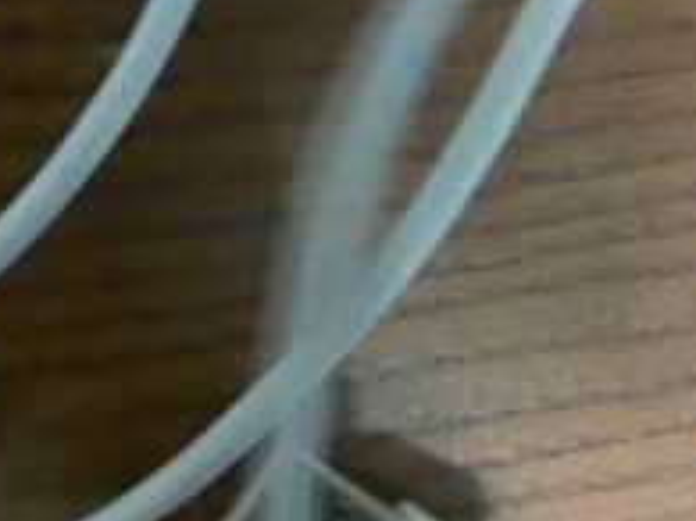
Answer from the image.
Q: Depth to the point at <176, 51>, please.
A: 8.7 centimeters
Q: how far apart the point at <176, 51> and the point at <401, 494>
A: 4.5 centimeters
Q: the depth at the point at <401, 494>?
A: 10.6 centimeters
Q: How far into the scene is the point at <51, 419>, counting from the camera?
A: 9.3 centimeters
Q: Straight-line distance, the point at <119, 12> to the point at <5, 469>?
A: 3.8 centimeters
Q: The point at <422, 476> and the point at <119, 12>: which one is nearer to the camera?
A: The point at <119, 12>
